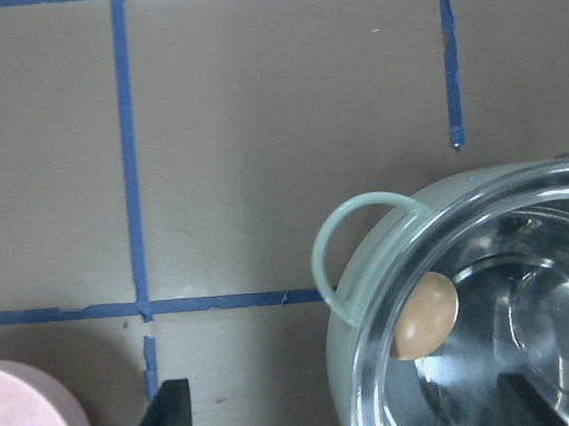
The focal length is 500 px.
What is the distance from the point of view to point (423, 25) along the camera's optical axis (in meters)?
0.381

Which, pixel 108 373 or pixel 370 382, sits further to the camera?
pixel 108 373

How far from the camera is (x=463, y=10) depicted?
1.246 ft

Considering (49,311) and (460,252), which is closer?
(460,252)

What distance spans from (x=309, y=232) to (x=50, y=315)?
0.680 feet

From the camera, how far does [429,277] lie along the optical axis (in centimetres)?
31.4

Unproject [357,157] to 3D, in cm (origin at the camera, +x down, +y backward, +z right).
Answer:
(-4.3, -38.3, 5.7)

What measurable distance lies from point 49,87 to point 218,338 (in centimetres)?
23.2

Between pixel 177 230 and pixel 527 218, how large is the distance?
0.821 ft

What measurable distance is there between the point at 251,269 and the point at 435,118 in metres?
0.184

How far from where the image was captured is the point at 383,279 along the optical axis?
264mm

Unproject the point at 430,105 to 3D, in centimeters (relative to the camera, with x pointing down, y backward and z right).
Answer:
(-8.3, -38.1, 11.3)

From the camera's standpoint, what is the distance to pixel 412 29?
15.00 inches

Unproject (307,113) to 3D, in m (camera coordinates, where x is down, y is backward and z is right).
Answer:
(-0.077, -0.384, 0.018)

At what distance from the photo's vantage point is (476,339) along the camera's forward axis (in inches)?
13.65

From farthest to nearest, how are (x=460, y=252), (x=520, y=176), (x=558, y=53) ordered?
(x=558, y=53), (x=460, y=252), (x=520, y=176)

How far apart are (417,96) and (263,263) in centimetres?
17.5

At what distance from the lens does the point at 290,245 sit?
0.385 m

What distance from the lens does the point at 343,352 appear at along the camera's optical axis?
11.31 inches

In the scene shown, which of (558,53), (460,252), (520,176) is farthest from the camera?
(558,53)

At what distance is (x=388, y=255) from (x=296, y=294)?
12.5cm

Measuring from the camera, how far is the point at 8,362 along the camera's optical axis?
358 mm

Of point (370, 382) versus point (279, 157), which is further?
point (279, 157)
